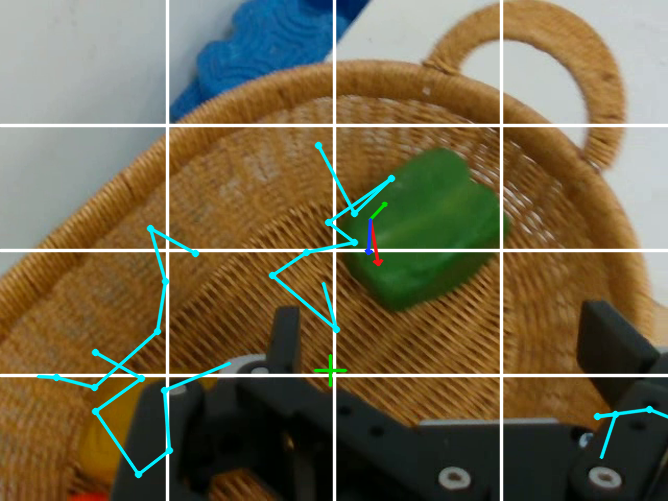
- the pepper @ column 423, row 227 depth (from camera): 30 centimetres
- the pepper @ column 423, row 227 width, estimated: 7 centimetres
